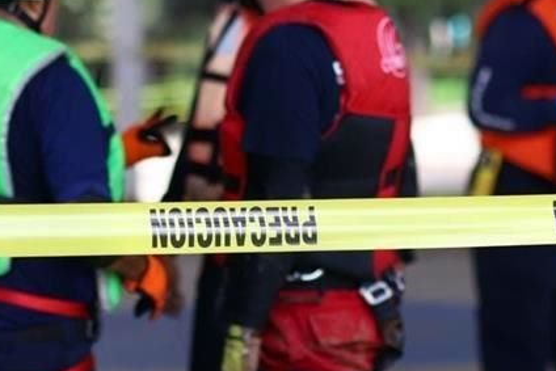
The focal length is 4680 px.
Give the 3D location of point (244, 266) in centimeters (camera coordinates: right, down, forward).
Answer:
(-8, 19, 1069)

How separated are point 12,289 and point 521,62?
215 inches

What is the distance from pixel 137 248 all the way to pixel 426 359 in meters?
12.7

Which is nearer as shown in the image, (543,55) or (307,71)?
(307,71)

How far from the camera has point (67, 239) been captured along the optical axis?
9.45 meters

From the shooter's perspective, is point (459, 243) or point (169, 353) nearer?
point (459, 243)

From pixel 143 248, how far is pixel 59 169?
697 millimetres

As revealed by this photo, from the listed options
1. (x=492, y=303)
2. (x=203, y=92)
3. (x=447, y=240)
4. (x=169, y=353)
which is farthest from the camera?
(x=169, y=353)

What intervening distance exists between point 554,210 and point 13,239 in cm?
119

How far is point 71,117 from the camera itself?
407 inches

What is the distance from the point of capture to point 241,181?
37.2 ft

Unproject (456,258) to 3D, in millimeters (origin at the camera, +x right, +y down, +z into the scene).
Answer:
(1217, 499, 31792)

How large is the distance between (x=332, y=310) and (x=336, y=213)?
4.30ft

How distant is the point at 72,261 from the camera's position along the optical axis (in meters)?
10.6

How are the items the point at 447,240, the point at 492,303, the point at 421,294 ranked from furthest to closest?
the point at 421,294 > the point at 492,303 > the point at 447,240

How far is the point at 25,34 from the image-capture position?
10566mm

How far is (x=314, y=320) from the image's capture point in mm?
11001

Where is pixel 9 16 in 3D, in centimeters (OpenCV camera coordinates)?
(-62, -39, 1086)

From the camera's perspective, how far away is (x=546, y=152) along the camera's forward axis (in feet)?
51.4

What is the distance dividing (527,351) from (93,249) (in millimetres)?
6694

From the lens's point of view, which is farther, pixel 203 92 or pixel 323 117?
pixel 203 92

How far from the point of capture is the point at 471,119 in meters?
15.9

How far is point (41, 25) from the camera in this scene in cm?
1095
